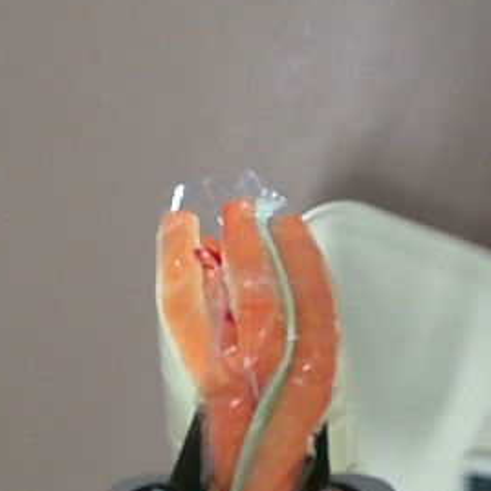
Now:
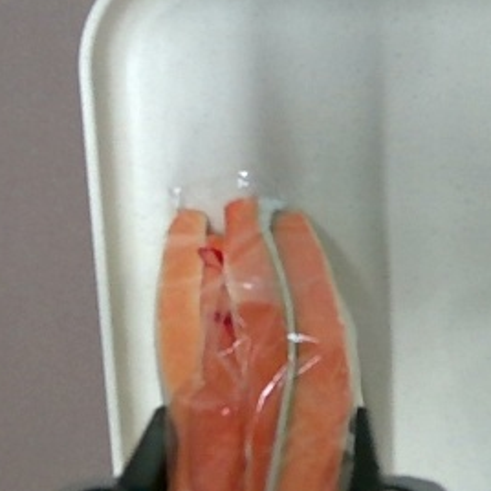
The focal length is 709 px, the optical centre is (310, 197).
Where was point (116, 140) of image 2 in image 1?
hidden
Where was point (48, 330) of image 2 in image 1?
hidden
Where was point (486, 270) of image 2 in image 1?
[446, 418]
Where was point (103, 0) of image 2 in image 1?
[309, 213]
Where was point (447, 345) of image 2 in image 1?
[411, 451]
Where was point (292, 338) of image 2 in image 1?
moved
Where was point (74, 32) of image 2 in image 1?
hidden
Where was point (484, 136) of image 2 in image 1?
[470, 348]
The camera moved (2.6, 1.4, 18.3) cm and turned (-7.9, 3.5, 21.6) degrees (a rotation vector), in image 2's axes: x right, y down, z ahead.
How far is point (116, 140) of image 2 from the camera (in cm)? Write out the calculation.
In image 1: hidden, so can't triangulate
Depth ≈ 20.3 cm
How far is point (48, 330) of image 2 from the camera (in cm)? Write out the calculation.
In image 1: hidden, so can't triangulate
Depth ≈ 22.2 cm
